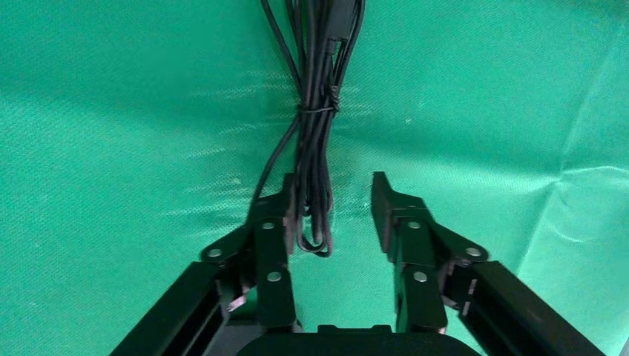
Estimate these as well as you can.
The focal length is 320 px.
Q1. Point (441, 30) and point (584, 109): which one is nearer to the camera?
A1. point (441, 30)

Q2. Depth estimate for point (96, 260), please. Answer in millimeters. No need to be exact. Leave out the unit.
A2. 162

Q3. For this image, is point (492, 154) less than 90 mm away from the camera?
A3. no

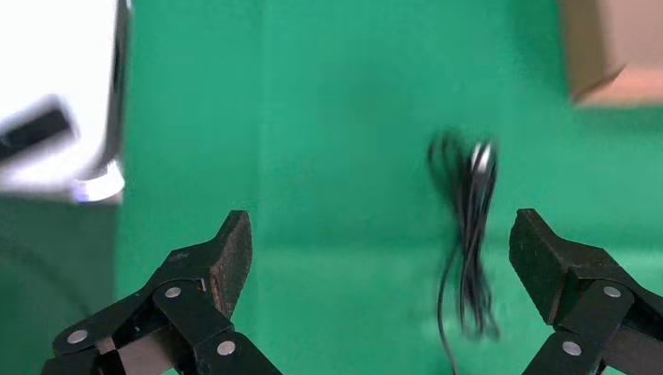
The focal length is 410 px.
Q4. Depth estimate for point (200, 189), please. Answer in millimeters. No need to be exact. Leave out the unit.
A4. 292

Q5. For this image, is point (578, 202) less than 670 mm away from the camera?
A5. yes

